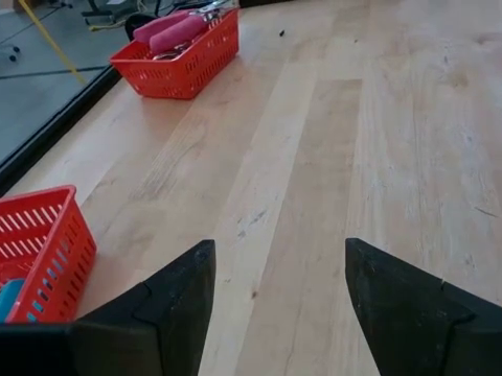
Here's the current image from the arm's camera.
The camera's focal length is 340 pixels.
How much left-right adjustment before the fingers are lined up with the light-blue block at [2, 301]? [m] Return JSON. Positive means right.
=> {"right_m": -0.170}
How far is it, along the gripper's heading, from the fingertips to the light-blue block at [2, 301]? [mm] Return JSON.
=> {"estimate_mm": 84}
